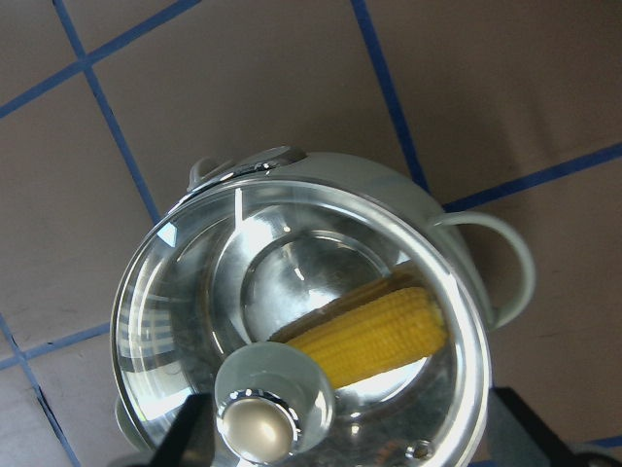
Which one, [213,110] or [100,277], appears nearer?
[213,110]

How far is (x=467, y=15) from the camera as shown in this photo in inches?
12.98

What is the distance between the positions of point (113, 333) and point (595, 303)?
1.188 ft

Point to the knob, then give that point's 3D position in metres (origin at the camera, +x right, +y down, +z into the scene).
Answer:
(258, 425), at (-0.029, 0.095, 0.220)

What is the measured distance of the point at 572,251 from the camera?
35.2cm

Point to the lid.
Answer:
(195, 291)

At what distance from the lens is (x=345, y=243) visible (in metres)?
0.35

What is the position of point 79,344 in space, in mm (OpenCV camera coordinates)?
(-258, 124, 486)

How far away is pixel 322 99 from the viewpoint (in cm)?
36.8

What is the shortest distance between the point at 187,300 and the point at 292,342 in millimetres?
84

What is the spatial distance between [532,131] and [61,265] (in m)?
0.46

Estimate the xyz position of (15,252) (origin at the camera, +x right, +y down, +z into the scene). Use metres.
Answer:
(-0.321, 0.023, 0.476)

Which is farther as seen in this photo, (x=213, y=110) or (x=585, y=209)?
(x=213, y=110)

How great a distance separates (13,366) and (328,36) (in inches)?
19.76

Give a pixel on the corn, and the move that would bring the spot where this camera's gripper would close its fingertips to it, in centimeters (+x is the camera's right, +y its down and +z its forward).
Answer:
[379,336], offset (3.2, 1.1, 14.5)

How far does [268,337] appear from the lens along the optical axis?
0.38m

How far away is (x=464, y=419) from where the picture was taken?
263mm

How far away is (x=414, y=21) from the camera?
339 millimetres

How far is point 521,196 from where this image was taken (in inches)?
13.83

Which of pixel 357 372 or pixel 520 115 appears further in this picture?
pixel 520 115
